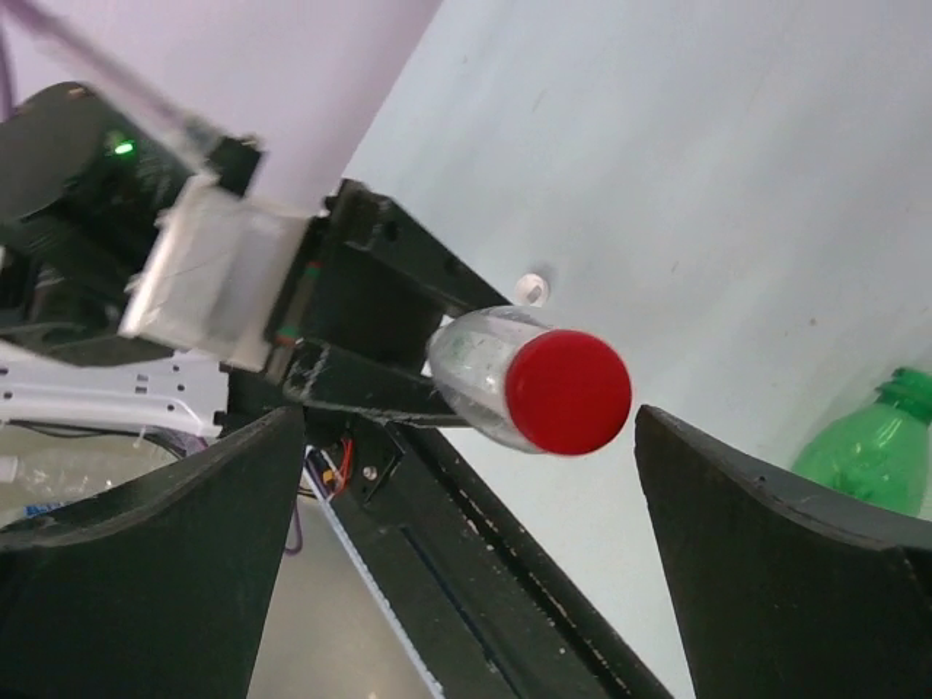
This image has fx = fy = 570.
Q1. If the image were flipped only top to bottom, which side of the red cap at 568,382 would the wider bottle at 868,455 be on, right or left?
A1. right

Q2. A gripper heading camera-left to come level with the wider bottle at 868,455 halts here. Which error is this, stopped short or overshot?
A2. overshot

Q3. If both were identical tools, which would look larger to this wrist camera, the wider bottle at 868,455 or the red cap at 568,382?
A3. the red cap

